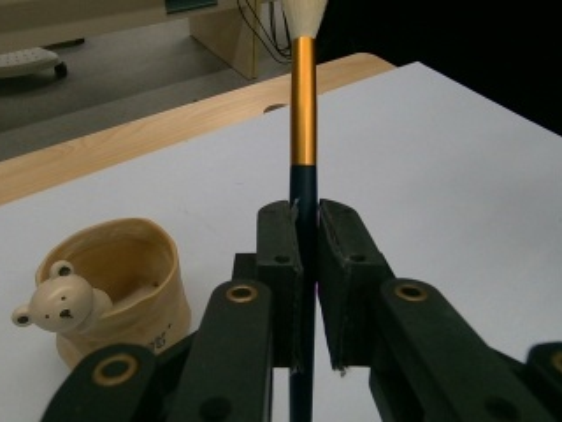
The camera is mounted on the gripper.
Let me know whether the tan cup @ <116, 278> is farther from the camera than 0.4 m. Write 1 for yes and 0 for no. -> 0
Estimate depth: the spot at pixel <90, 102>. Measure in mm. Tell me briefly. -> The depth of the spot at pixel <90, 102> is 1534 mm.
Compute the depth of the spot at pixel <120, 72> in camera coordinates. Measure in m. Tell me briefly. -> In camera coordinates, the spot at pixel <120, 72> has a depth of 1.711 m.
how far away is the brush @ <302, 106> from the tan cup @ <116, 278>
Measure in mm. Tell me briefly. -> As the crow flies, the tan cup @ <116, 278> to the brush @ <302, 106> is 217 mm.
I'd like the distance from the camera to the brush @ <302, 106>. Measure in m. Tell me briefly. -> From the lens, the brush @ <302, 106> is about 0.092 m away.
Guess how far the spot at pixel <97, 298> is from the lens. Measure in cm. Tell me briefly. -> The distance from the camera to the spot at pixel <97, 298> is 19.0 cm.
